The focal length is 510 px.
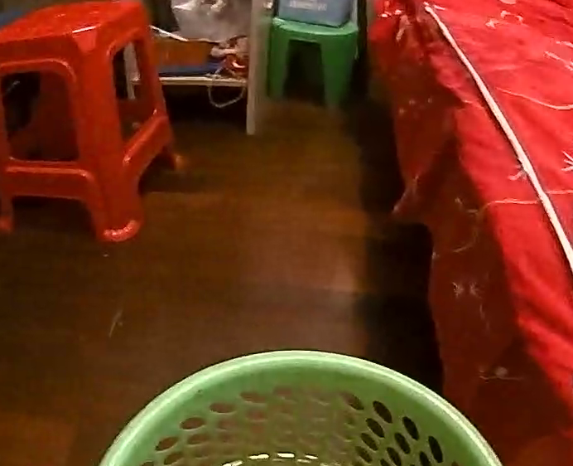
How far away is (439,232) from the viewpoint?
2.197ft

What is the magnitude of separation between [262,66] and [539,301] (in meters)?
1.252

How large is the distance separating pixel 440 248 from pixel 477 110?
0.192m

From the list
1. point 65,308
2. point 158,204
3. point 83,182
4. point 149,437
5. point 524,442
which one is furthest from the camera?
point 158,204

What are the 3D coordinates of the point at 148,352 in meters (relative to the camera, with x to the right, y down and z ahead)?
(-0.236, 0.198, 0.830)

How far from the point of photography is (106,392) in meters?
0.761

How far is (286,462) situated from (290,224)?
771 mm

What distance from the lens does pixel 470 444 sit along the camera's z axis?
288 mm

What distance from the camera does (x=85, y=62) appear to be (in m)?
0.853

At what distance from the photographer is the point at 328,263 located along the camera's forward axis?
104.9 centimetres

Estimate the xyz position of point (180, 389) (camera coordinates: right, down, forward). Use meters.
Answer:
(-0.067, 0.096, 0.304)

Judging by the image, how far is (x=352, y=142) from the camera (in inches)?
58.05

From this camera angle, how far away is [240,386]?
323 millimetres

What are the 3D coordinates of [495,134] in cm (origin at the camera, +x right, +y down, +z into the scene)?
(22.8, -11.9, 53.0)

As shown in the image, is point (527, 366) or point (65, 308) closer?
point (527, 366)

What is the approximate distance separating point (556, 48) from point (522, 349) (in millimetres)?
717

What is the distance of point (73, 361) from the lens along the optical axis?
805 millimetres

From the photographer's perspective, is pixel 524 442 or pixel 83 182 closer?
pixel 524 442

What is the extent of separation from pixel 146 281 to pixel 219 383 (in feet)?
2.260

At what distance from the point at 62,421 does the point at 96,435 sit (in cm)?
6.6

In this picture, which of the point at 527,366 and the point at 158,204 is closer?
the point at 527,366

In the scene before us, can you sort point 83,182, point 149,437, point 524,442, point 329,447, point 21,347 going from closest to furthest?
point 149,437, point 524,442, point 329,447, point 21,347, point 83,182

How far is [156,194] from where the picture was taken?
119.2 centimetres
